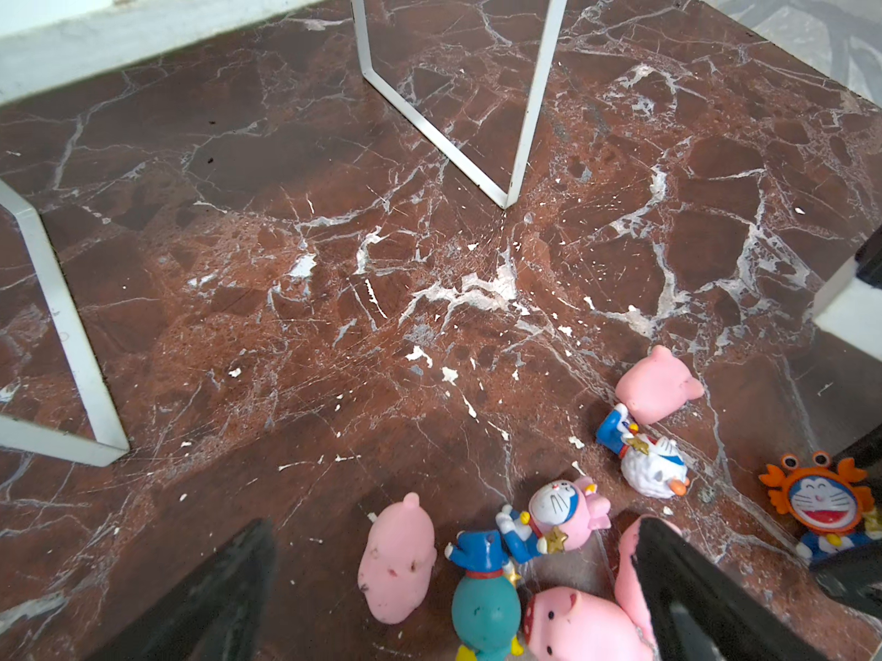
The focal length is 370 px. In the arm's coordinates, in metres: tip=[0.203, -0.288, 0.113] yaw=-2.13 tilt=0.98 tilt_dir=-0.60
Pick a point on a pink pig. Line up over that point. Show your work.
Pink pig: pixel (399, 556)
Spot straight below the gripper: (439, 548)
Error right in the picture ≈ -0.017 m
Error up in the picture ≈ -0.003 m
Picture right, in the arm's axes = (cos(yaw), sin(yaw)) = (cos(-2.13), sin(-2.13)) = (-0.531, -0.848)
Picture up, in the arm's axes = (-sin(yaw), cos(yaw)) = (0.848, -0.531)
Move = error right × picture right + error up × picture up = -0.017 × (-0.531, -0.848) + (-0.003) × (0.848, -0.531) = (0.006, 0.016) m
Goal = tip + move = (0.203, -0.288) + (0.006, 0.016) = (0.209, -0.272) m
Length of the move = √(0.006² + 0.016²) = 0.017 m
Already lined up (within 0.02 m)? 0.017 < 0.02, so yes
